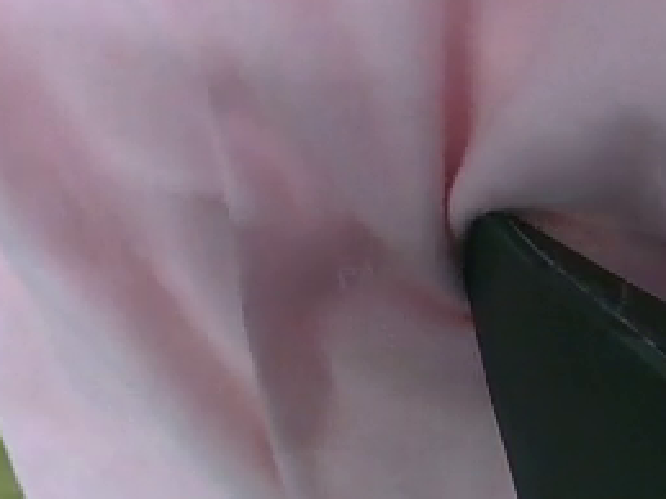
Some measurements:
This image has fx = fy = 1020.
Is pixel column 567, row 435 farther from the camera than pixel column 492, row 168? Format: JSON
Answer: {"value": false}
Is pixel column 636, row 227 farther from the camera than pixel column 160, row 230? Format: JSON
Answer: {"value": false}
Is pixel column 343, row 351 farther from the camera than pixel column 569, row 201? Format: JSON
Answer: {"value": true}
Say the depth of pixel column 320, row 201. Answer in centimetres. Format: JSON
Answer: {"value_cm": 15.9}
